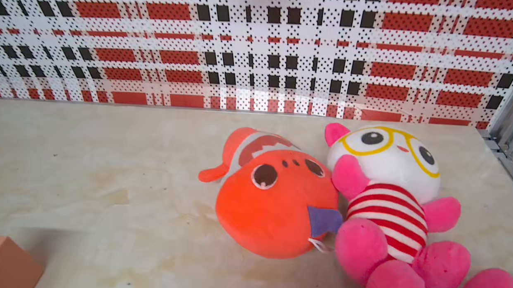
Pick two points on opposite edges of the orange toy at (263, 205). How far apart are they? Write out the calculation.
Actual size: about 10.1 cm
Edges: (235, 241), (306, 154)
Size in pixels = sqrt((306 - 235)^2 + (241 - 154)^2) = 112 px
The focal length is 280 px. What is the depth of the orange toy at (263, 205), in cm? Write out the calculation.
Distance = focal length * actual size / size in pixels = 280 * 10.1 / 112 = 25.2 cm
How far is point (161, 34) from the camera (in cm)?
46.2
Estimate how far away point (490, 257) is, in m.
0.30
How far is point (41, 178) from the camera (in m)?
0.38
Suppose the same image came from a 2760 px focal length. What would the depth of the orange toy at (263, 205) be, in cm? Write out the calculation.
Distance = focal length * actual size / size in pixels = 2760 * 10.1 / 112 = 248.9 cm
